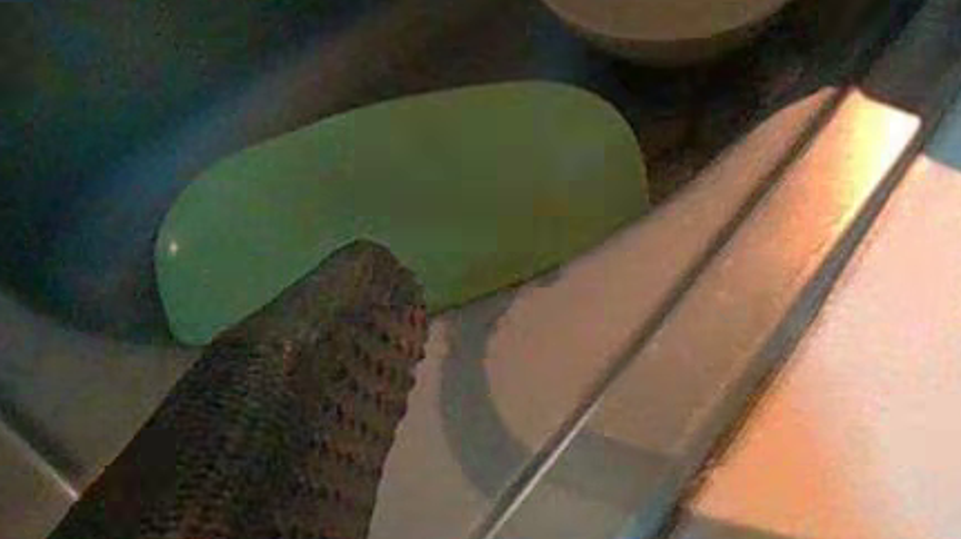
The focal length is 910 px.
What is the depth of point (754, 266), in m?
0.171
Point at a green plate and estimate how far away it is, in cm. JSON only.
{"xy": [482, 183], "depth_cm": 44.4}
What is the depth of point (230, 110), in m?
0.473
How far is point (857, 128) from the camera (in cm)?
19.0
